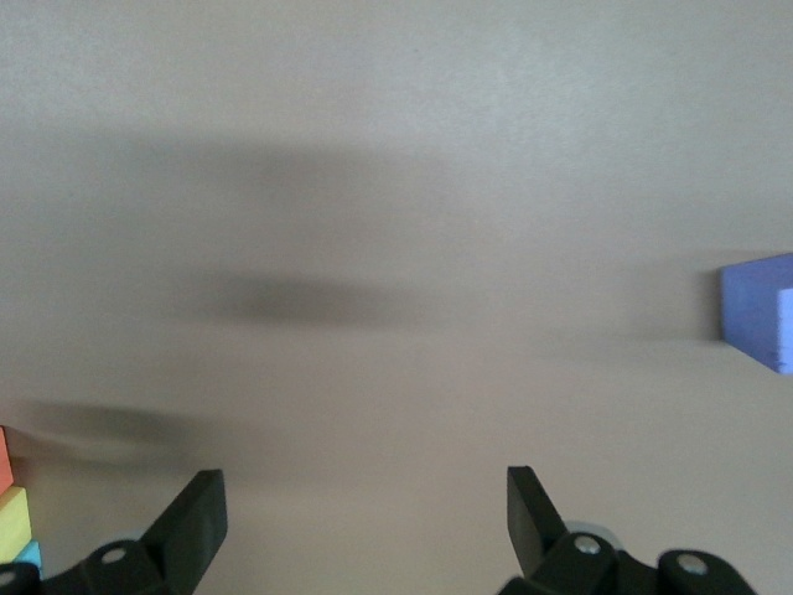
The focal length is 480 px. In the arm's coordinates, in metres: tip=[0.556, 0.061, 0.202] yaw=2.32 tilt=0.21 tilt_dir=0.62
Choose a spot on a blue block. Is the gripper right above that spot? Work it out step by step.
Blue block: pixel (758, 285)
Spot straight below the gripper: (388, 291)
Gap right in the picture ≈ 0.250 m
Gap up in the picture ≈ 0.013 m
Picture right, in the arm's axes = (cos(yaw), sin(yaw)) = (cos(2.32), sin(2.32)) = (-0.681, 0.732)
Picture up, in the arm's axes = (-sin(yaw), cos(yaw)) = (-0.732, -0.681)
Move = gap right · picture right + gap up · picture up = 0.250 · (-0.681, 0.732) + 0.013 · (-0.732, -0.681) = (-0.180, 0.174) m
New position = tip + move = (0.556, 0.061) + (-0.180, 0.174) = (0.376, 0.235) m
Length of the move = √((-0.180)² + 0.174²) = 0.250 m
Lined up (within 0.02 m)? 0.250 ≥ 0.02, so no
